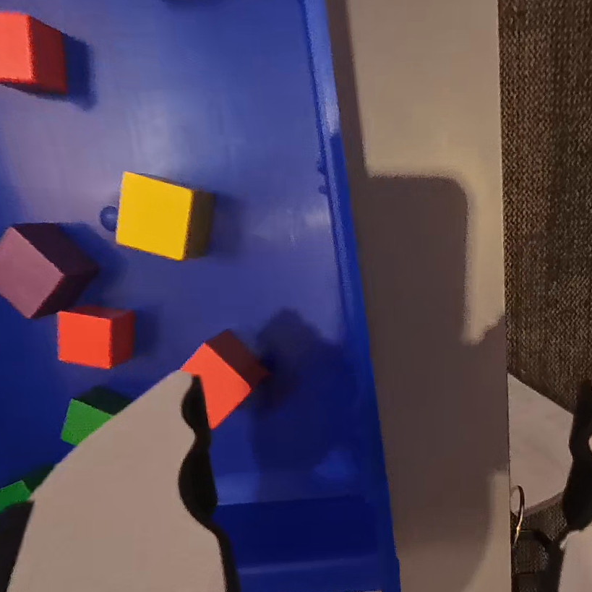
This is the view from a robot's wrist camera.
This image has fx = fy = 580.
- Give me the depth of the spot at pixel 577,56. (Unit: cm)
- 87.9 cm.
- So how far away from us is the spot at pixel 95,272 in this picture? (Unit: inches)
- 10.3 in.
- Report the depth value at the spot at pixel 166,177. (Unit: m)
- 0.253 m.
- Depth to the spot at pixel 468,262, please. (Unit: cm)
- 23.2 cm.
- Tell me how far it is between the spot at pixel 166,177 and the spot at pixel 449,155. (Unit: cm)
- 11.0 cm.
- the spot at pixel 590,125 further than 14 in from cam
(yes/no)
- Yes.
